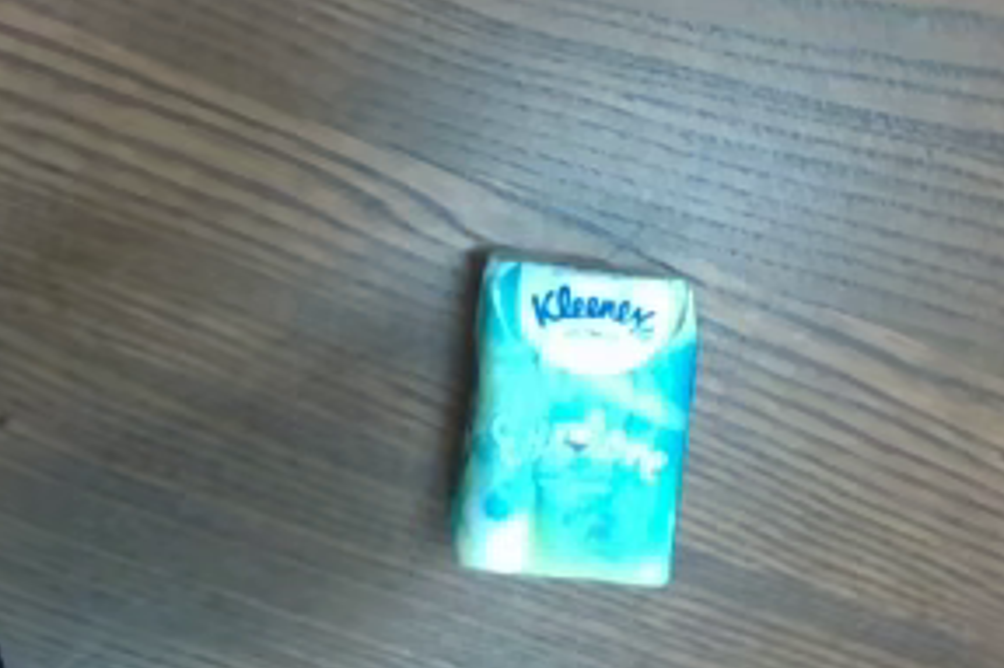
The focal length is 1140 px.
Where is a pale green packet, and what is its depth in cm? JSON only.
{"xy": [585, 334], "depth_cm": 26.8}
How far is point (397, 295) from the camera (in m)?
0.29
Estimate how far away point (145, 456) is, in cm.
28.4
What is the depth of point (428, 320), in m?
0.29
